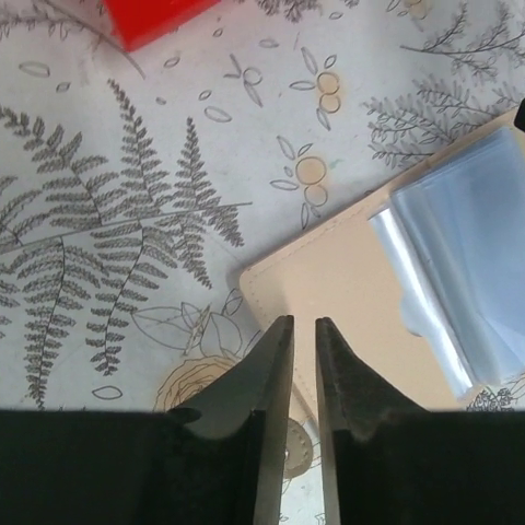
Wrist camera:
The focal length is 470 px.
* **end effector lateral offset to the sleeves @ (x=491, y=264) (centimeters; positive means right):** 8.7
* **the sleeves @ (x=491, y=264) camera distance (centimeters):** 22.2
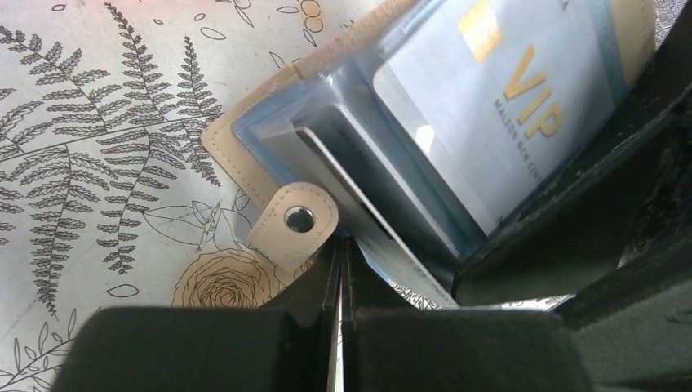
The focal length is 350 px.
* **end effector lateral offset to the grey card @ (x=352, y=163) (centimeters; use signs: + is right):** 0.3
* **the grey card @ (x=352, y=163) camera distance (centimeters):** 9.0
